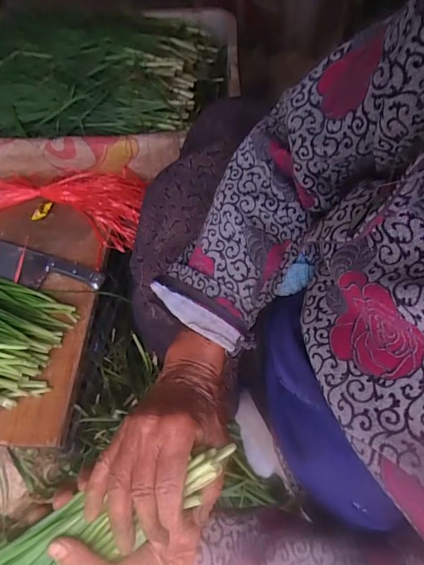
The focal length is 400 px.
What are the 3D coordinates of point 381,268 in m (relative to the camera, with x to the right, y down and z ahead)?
(0.106, -0.009, 0.250)

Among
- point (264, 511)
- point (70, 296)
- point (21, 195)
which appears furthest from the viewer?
point (21, 195)

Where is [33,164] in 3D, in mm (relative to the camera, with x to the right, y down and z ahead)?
(-361, -239, 822)

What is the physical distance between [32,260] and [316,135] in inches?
22.86

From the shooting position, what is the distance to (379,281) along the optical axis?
24.1 cm

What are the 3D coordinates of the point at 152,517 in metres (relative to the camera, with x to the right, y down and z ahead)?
(-0.044, 0.173, 0.294)

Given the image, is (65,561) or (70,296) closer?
(65,561)

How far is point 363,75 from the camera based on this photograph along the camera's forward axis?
12.25 inches

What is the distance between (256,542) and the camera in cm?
32.5

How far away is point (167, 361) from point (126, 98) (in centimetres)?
63.3

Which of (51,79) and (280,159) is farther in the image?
(51,79)

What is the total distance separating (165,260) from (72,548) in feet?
1.040

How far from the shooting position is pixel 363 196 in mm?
282

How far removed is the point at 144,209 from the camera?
55.3 cm

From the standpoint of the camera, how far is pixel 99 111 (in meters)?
0.816

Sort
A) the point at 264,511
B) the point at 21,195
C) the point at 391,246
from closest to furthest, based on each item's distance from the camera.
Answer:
the point at 391,246 → the point at 264,511 → the point at 21,195

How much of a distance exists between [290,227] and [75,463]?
65.3 centimetres

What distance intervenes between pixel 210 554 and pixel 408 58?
381mm

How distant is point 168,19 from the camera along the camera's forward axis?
1.028m

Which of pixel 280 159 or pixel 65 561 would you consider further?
pixel 280 159

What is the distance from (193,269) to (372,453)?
0.771ft

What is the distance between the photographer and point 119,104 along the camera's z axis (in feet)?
2.669

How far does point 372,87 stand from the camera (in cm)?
27.6
